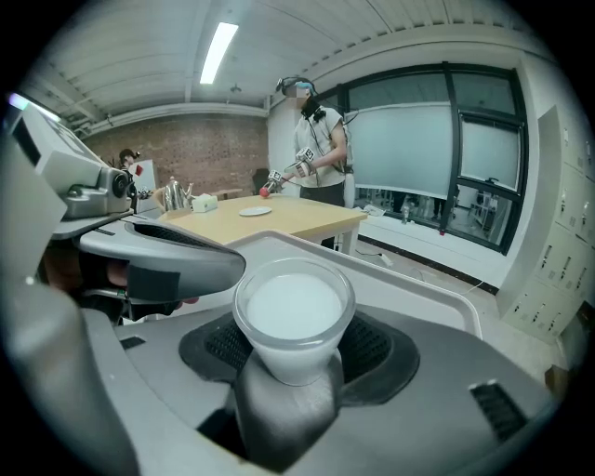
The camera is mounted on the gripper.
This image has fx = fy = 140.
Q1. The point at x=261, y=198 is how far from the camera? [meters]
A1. 1.079m

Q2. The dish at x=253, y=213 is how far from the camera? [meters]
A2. 0.602m

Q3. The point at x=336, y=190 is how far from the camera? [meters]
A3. 1.013m

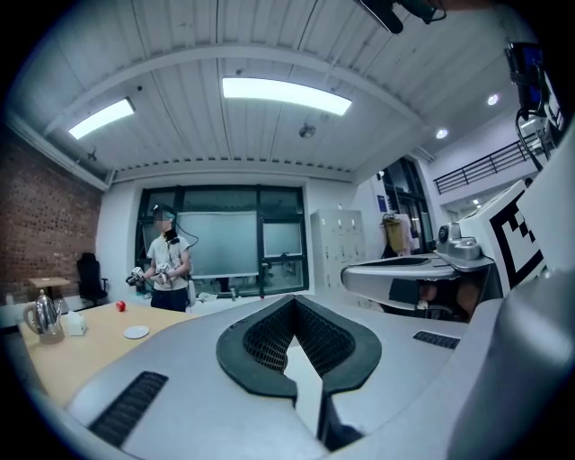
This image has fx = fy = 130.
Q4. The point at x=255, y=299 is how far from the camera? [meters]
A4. 2.190m

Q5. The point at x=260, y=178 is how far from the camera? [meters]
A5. 2.501m

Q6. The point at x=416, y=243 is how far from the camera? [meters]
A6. 2.550m

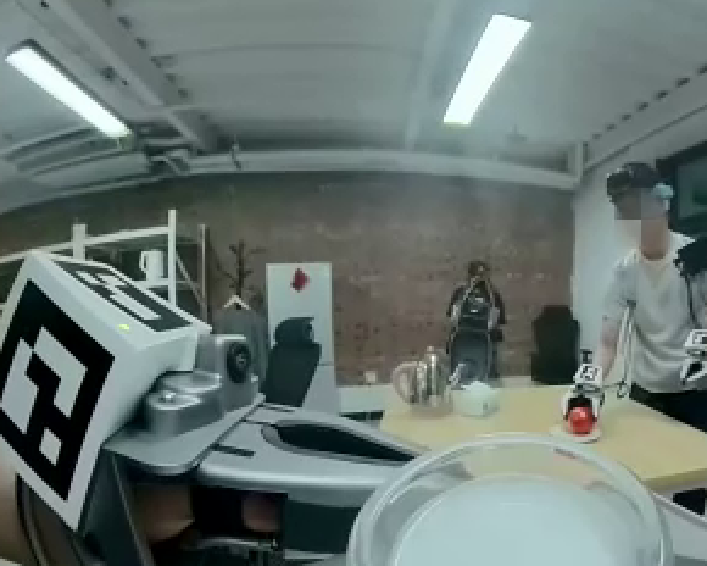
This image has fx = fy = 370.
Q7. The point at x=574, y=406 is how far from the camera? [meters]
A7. 0.891m

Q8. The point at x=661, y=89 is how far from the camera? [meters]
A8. 2.097m

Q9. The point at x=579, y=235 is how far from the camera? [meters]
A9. 3.580m

